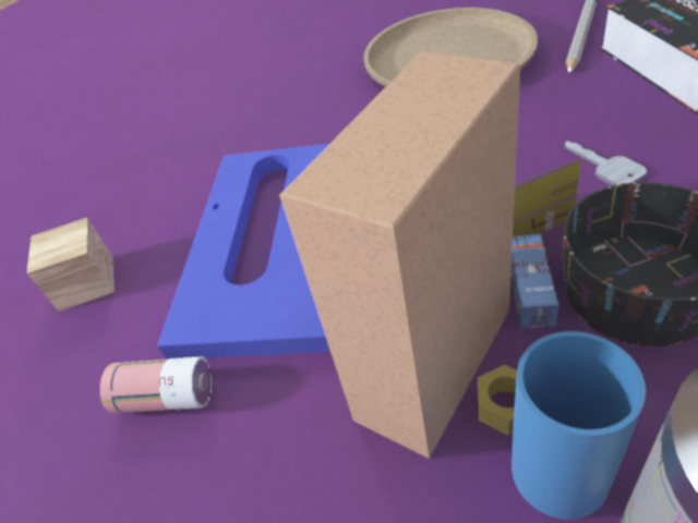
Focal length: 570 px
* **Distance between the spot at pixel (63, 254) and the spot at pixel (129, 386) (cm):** 11.3 centimetres
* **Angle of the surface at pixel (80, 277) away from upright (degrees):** 0 deg
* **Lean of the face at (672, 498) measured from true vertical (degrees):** 1 deg
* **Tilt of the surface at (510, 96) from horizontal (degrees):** 90 deg
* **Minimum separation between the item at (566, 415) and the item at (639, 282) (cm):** 5.3 centimetres
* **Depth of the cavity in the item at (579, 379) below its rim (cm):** 7.1 centimetres
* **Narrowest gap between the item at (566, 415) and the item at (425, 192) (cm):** 3.2 centimetres
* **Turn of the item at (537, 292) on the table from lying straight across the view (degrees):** 87 deg
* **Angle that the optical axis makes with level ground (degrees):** 45 deg
